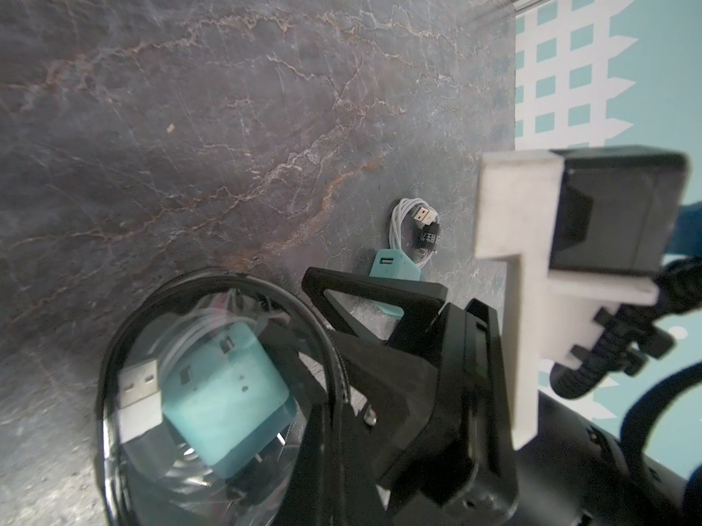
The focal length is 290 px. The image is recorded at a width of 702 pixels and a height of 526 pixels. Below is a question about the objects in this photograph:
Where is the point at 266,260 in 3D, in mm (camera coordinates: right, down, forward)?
(-49, -2, 164)

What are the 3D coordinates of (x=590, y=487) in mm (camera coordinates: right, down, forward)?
(87, 77, 117)

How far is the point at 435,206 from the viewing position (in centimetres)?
32.8

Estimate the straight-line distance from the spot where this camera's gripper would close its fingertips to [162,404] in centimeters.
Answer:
6.1

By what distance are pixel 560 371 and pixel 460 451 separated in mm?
55

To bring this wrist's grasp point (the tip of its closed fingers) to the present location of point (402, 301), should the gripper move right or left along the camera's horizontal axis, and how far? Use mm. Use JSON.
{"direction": "right", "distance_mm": 34}

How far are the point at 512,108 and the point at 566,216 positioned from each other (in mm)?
584

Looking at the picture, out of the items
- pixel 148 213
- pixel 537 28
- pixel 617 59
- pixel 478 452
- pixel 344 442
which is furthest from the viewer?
pixel 537 28

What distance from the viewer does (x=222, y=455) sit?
11.1 centimetres

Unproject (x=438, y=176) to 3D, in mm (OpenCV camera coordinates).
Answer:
(94, -90, 330)

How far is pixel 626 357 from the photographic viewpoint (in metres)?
0.108

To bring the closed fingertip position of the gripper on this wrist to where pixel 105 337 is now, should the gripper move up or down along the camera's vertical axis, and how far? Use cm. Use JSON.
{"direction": "up", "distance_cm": 2.0}

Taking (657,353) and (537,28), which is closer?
(657,353)

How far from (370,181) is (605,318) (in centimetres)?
16.7

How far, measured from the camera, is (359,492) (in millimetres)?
63

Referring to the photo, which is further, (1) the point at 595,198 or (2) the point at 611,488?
(2) the point at 611,488

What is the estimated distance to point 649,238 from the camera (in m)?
0.081

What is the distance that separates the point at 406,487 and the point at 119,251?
5.33 inches

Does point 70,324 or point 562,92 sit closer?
point 70,324

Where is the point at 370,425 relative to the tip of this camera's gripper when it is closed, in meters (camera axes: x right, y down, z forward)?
(0.014, 0.009, 0.016)

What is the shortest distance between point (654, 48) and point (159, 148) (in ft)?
2.335

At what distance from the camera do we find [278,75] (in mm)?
164

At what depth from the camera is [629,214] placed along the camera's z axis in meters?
0.080

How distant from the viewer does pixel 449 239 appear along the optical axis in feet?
1.185

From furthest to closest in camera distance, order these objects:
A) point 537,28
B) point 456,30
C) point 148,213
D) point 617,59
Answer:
point 537,28 > point 617,59 > point 456,30 > point 148,213

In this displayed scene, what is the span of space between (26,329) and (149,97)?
0.306 feet

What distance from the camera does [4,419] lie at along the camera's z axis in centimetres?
8.9
